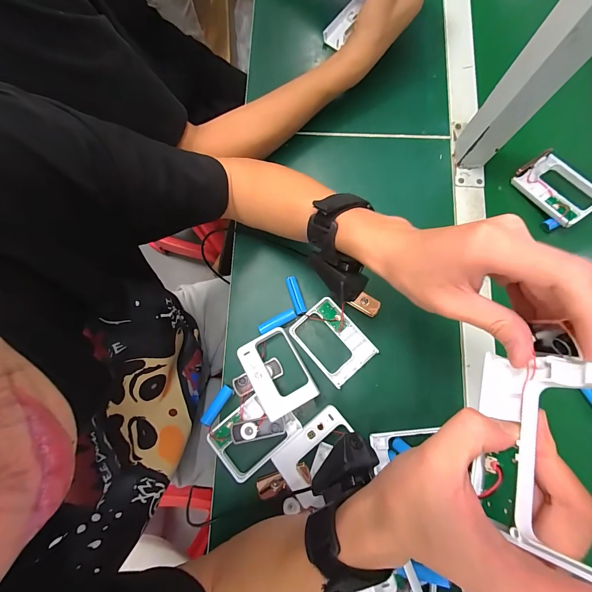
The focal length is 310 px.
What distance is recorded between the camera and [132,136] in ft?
0.874

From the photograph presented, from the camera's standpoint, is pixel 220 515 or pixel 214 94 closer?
pixel 220 515

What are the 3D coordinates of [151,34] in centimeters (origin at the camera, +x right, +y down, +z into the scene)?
(-25.1, -45.4, 53.7)

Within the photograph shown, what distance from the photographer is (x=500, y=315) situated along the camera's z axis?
0.578 feet

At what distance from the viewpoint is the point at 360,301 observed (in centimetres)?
39.2

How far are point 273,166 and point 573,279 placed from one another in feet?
0.923

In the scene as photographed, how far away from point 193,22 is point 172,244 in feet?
1.966

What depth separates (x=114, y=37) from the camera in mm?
273

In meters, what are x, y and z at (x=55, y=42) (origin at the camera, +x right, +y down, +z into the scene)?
(-0.189, -0.199, 0.243)

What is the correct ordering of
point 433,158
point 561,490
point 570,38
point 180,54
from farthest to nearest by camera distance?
point 180,54 > point 433,158 > point 570,38 > point 561,490

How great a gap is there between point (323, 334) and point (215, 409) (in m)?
0.158

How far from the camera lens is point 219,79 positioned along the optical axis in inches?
24.33

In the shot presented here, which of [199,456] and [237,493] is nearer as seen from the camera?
[237,493]

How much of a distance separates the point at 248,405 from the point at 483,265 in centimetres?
29.7

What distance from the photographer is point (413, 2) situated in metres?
0.371

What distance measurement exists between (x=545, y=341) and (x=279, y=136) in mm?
358

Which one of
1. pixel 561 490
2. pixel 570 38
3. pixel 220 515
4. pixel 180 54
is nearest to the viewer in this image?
pixel 561 490

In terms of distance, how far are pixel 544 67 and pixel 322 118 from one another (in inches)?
9.83

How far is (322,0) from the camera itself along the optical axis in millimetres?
477

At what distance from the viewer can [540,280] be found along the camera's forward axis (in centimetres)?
14.6

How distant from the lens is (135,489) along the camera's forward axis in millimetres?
303

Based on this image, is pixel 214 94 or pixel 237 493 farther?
pixel 214 94

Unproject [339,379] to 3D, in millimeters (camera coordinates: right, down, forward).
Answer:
(53, 101, 374)
